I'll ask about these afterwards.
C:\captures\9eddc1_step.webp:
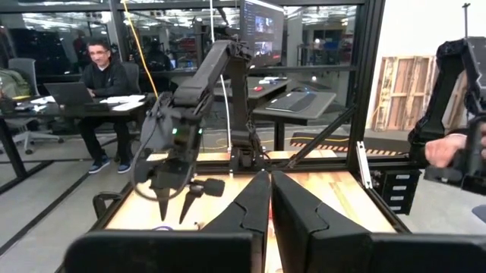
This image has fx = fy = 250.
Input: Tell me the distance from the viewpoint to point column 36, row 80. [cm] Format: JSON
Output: {"answer_cm": 305}
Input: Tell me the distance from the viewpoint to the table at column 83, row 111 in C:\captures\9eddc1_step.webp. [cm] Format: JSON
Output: {"answer_cm": 196}
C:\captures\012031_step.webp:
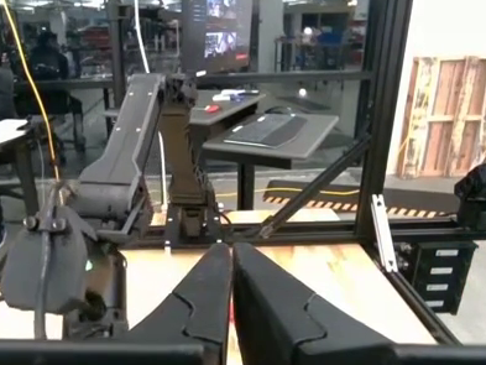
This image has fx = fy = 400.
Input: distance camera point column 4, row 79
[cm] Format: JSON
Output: {"answer_cm": 230}
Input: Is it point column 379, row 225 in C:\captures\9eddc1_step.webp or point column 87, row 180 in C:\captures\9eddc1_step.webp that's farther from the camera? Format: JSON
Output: {"answer": "point column 87, row 180 in C:\\captures\\9eddc1_step.webp"}
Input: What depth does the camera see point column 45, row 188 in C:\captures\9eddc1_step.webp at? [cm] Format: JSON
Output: {"answer_cm": 231}
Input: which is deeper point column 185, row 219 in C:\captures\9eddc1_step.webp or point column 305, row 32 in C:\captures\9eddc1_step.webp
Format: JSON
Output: {"answer": "point column 305, row 32 in C:\\captures\\9eddc1_step.webp"}
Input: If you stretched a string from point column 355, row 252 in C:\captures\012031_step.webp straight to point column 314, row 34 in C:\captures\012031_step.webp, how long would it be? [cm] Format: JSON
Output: {"answer_cm": 313}
